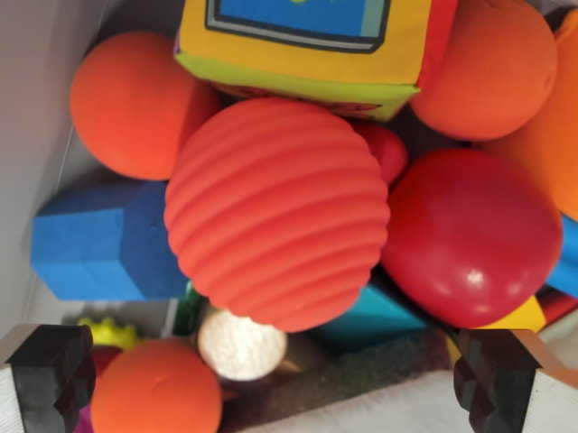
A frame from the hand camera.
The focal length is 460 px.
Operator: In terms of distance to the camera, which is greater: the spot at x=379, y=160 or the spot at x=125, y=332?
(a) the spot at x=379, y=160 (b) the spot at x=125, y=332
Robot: (b)
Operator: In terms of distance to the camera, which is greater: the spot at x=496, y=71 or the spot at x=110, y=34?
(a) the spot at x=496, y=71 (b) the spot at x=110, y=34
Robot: (b)
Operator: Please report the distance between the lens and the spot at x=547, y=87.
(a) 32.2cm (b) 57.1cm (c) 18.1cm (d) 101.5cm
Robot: (c)
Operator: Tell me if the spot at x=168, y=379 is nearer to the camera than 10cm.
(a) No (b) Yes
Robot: (a)
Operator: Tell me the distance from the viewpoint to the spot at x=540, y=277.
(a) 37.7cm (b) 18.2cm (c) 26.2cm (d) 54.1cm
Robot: (b)
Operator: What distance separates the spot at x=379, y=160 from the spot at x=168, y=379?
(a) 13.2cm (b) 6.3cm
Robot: (a)
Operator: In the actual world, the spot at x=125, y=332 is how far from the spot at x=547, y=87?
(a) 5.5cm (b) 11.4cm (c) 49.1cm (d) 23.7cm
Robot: (d)
